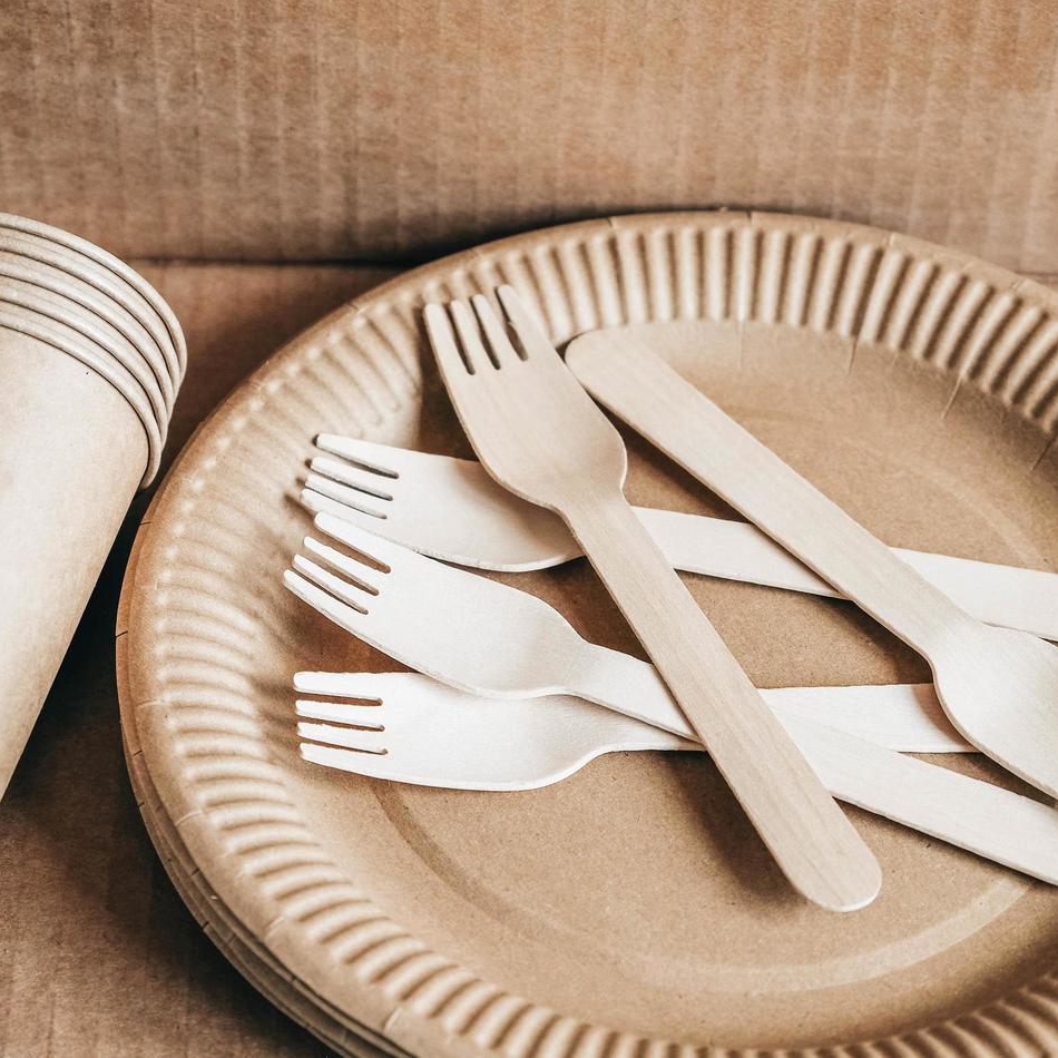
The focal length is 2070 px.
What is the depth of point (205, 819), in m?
0.369
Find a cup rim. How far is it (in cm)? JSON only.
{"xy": [27, 228], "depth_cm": 38.1}
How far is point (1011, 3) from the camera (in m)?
0.437
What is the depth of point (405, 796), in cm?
38.5
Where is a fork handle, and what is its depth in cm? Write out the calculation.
Location: (728, 713)
Endpoints: (588, 503), (860, 907)
Apparent span = √((860 - 588)² + (907 - 503)²) = 487 px
Physical span ≈ 8.9 cm
Distance = focal length · physical span / apparent span = 2070 · 8.9 / 487 = 37.8 cm
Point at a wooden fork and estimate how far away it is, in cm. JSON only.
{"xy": [954, 645], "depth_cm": 38.7}
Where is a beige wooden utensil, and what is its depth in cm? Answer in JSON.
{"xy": [619, 731], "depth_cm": 38.4}
